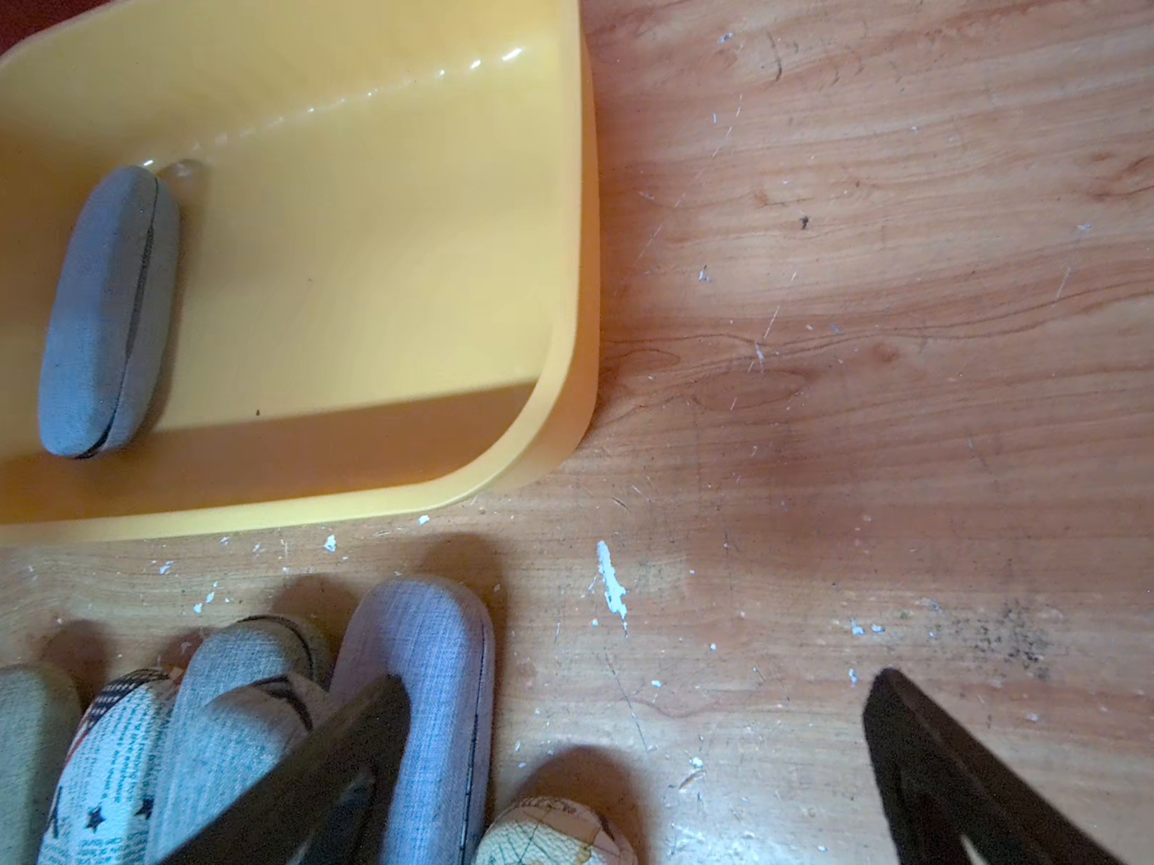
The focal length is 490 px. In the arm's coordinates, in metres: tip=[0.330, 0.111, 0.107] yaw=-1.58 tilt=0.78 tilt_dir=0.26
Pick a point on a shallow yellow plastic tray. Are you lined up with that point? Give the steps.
Shallow yellow plastic tray: pixel (367, 142)
Spot straight below the gripper: (706, 639)
Offset right in the image ≈ -0.185 m
Offset up in the image ≈ 0.242 m
Image right, in the arm's axes = (cos(yaw), sin(yaw)) = (cos(-1.58), sin(-1.58)) = (-0.009, -1.000)
Image up, in the arm's axes = (-sin(yaw), cos(yaw)) = (1.000, -0.009)
Move = offset right × image right + offset up × image up = -0.185 × (-0.009, -1.000) + 0.242 × (1.000, -0.009) = (0.244, 0.183) m
Target = tip + move = (0.330, 0.111) + (0.244, 0.183) = (0.574, 0.294) m
Distance to move = √(0.244² + 0.183²) = 0.305 m
Lined up (within 0.02 m)? 0.305 ≥ 0.02, so no
